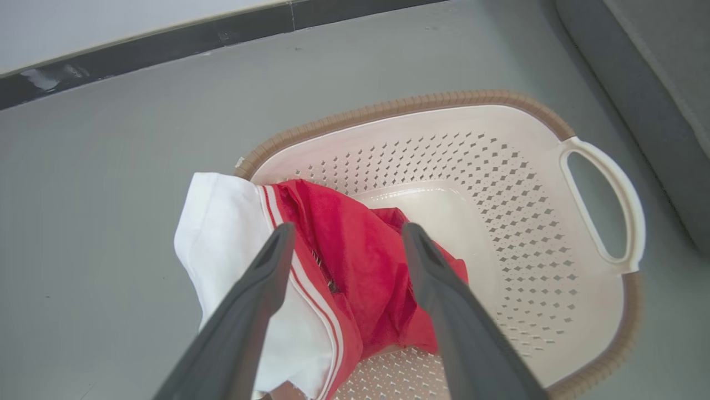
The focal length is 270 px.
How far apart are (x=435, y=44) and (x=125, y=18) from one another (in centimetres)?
42.3

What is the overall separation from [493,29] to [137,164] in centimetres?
56.6

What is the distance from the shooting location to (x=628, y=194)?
0.617ft

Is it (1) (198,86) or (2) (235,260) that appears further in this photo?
(1) (198,86)

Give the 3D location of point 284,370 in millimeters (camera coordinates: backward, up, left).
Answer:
(-144, -96, 37)

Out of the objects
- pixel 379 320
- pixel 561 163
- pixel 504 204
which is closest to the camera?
pixel 561 163

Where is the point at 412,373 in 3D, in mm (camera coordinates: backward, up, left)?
(-238, -160, -52)

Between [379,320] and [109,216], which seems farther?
[109,216]

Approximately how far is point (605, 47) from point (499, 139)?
258mm

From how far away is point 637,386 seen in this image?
0.319m

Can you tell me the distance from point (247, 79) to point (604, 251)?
1.431ft

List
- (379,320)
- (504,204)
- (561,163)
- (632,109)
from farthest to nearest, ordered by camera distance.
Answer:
(632,109), (504,204), (379,320), (561,163)

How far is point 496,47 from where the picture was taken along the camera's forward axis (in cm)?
43.4

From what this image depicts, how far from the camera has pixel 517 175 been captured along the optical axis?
271 millimetres

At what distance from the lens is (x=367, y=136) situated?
22.6 cm

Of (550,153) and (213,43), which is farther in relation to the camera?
(213,43)

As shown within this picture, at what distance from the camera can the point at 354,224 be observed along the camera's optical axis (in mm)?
256

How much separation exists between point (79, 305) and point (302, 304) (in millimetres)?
298

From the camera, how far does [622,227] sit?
0.373 m

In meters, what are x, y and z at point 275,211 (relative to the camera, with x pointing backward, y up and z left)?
(-0.199, -0.014, 0.057)

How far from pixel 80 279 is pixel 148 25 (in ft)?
1.047

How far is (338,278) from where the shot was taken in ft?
0.825

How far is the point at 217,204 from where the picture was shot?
168 millimetres
